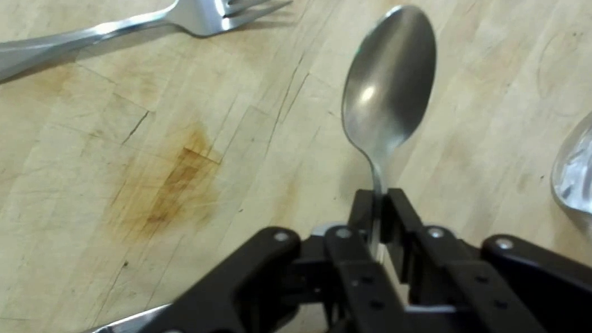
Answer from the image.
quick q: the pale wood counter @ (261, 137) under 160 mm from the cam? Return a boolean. false
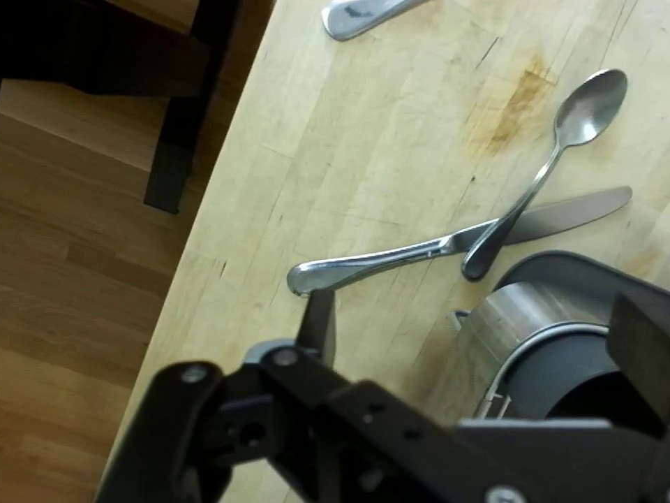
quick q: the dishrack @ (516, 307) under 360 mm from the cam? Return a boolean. true
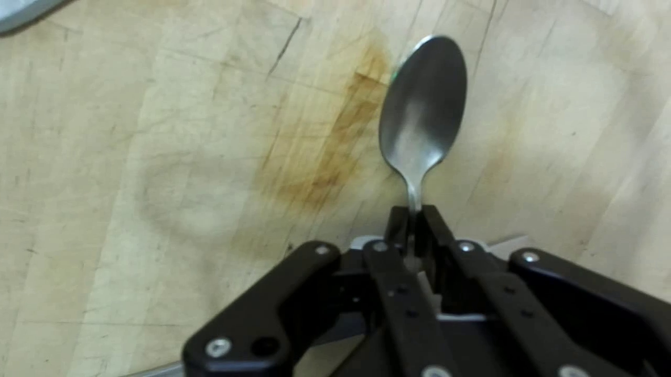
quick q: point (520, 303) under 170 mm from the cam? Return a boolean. true
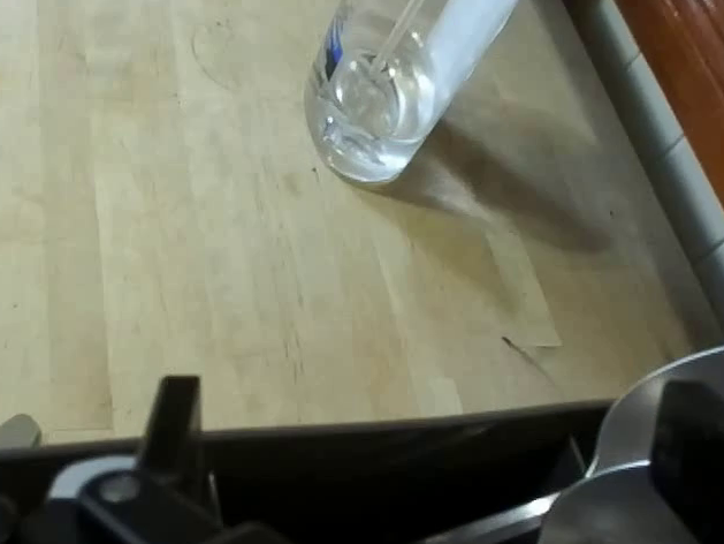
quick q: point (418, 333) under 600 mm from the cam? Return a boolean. true
